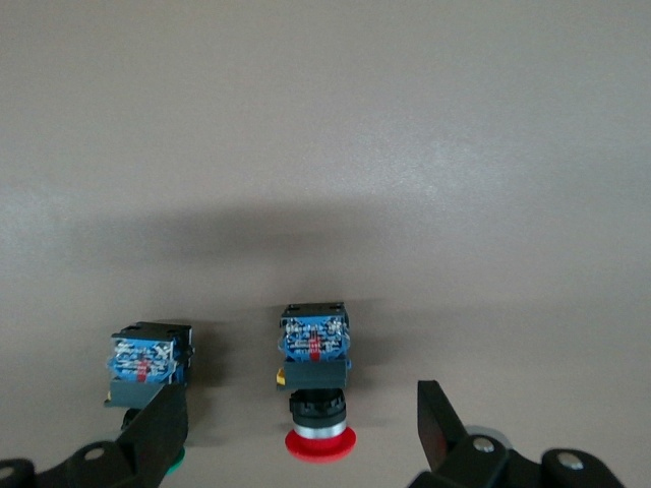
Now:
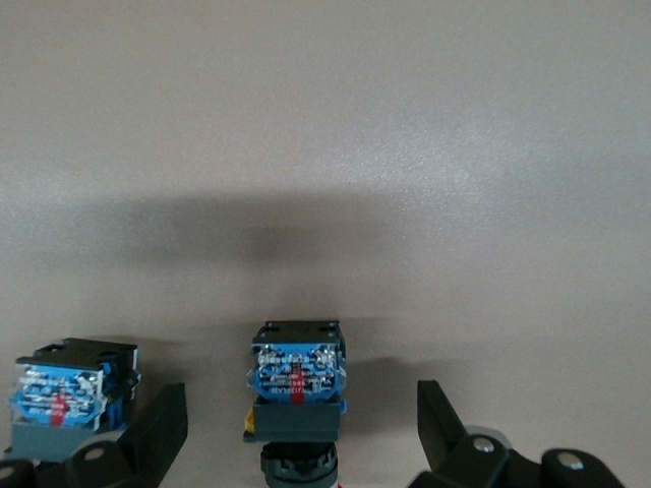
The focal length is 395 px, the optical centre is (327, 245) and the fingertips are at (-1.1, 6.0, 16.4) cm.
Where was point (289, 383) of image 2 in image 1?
[309, 345]
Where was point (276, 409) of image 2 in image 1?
[299, 365]
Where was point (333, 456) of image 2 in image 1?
[342, 400]
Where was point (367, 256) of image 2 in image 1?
[364, 253]
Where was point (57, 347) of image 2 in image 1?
[134, 327]
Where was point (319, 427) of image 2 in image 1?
[331, 377]
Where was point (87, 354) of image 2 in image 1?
[159, 331]
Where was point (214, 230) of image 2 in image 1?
[245, 237]
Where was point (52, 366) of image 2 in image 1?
[137, 339]
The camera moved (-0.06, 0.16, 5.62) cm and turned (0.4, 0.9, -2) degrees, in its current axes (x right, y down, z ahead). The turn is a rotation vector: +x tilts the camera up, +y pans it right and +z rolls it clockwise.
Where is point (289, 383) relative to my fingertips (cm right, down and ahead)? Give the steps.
Match in image 1: (309, 345)
Lens distortion: small
With the camera's turn undone = (309, 345) rotated by (-0.4, -0.9, 2) degrees = (299, 347)
Parallax in y = 347 − 383 = -36 px
Pixels from centre = 347 − 245 = 102 px
Depth = (focal length × move down − pixels from centre × move ahead) ÷ parallax = (395 × 0.16 − 102 × 5.62) ÷ (-36) = (63.2 − 573.24) ÷ (-36) = -510.04 ÷ (-36) = 14.2 cm
Right of the camera = (x − centre x) × depth ÷ focal length = (289 − 327) × 14.2 ÷ 395 = -1.4 cm
Down from the camera = (y − centre y) × depth ÷ focal length = (383 − 245) × 14.2 ÷ 395 = 5.0 cm
Offset = (right, down, depth) − fingertips = (-1.4, 5.0, 14.2) − (-1.1, 6.0, 16.4) = (-0.3, -1.0, -2.2) cm
Would the fingertips close on that exact spot? maybe
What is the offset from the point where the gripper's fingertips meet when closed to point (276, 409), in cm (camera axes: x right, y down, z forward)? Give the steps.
Match in image 1: (299, 365)
Lens distortion: small
With the camera's turn undone = (299, 365) rotated by (-0.4, -0.9, 2) degrees = (288, 367)
Parallax in y = 367 − 409 = -42 px
Pixels from centre = 367 − 245 = 122 px
Depth = (focal length × move down − pixels from centre × move ahead) ÷ parallax = (395 × 0.16 − 122 × 5.62) ÷ (-42) = (63.2 − 685.64) ÷ (-42) = -622.44 ÷ (-42) = 14.8 cm
Right of the camera = (x − centre x) × depth ÷ focal length = (276 − 327) × 14.8 ÷ 395 = -1.9 cm
Down from the camera = (y − centre y) × depth ÷ focal length = (409 − 245) × 14.8 ÷ 395 = 6.1 cm
Offset = (right, down, depth) − fingertips = (-1.9, 6.1, 14.8) − (-1.1, 6.0, 16.4) = (-0.8, 0.1, -1.6) cm
Would the fingertips close on that exact spot? yes
